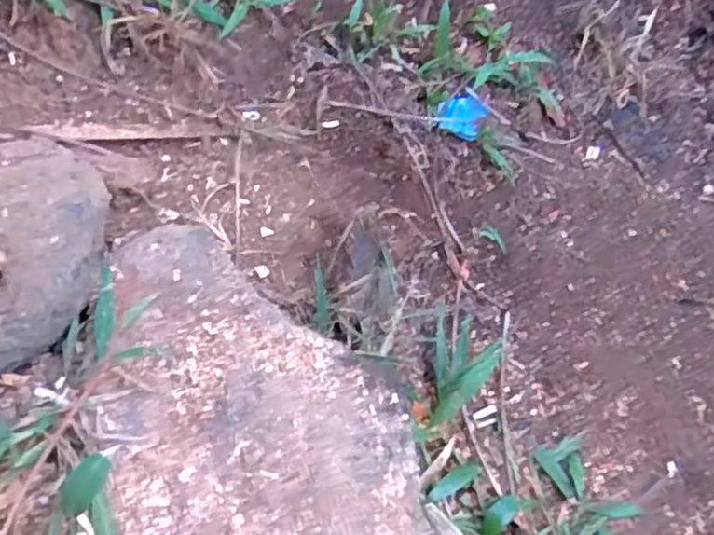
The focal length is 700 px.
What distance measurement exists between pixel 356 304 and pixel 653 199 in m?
0.585

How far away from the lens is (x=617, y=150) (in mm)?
1085

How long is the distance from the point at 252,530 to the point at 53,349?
204mm

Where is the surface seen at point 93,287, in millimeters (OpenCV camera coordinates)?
(-197, 15, 522)

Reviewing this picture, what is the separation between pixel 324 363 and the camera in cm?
52.8

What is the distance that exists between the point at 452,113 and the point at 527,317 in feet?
0.989

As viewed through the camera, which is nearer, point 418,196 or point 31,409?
point 31,409

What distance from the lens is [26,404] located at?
49.4 centimetres

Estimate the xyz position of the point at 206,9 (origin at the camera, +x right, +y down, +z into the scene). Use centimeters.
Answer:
(-17.3, -29.7, 80.4)

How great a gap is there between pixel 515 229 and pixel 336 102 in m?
0.275

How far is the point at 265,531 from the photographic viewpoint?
0.455 m

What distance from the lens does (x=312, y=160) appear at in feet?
2.546

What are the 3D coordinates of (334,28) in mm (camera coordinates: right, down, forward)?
(-31, -319, 933)

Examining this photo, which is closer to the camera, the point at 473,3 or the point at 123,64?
the point at 123,64

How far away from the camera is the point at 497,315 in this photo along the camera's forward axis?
794 millimetres

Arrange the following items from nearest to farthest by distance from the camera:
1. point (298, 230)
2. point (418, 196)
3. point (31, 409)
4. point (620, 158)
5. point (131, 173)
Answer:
1. point (31, 409)
2. point (131, 173)
3. point (298, 230)
4. point (418, 196)
5. point (620, 158)

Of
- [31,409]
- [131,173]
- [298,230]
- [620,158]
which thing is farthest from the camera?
[620,158]

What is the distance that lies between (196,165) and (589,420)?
0.499 meters

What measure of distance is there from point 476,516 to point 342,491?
0.259m

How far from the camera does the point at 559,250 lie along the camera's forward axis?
0.897 m

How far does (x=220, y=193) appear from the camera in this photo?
0.691 m

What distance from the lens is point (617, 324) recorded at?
0.870 meters

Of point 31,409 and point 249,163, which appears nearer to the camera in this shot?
point 31,409
